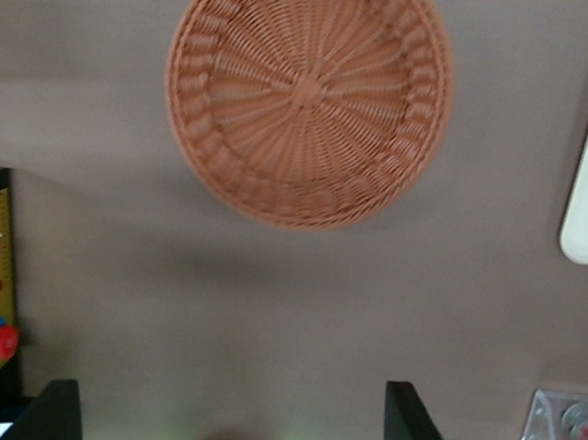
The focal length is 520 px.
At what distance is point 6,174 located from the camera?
61.8cm

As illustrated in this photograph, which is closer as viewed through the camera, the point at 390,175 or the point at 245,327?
the point at 390,175

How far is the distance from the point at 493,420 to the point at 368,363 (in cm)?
19.2

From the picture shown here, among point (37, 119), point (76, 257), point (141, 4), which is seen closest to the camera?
point (141, 4)

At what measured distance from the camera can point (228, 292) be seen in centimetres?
66.8

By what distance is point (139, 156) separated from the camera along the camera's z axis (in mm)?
618

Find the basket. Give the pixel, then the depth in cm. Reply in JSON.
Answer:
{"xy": [310, 78], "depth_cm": 57.2}

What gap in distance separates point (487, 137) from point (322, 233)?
220 mm

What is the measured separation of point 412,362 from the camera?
69.0 centimetres

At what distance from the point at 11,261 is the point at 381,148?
480 millimetres

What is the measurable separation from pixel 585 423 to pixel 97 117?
0.722 metres

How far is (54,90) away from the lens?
59.9 centimetres

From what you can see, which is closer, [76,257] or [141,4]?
[141,4]

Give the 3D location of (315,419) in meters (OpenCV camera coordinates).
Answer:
(0.029, 0.276, 0.721)

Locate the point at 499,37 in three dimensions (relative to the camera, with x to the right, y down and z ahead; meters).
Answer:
(0.221, -0.197, 0.569)

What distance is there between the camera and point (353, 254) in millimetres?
647

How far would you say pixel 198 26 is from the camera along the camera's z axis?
0.529 m

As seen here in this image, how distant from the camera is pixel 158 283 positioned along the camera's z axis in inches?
26.28
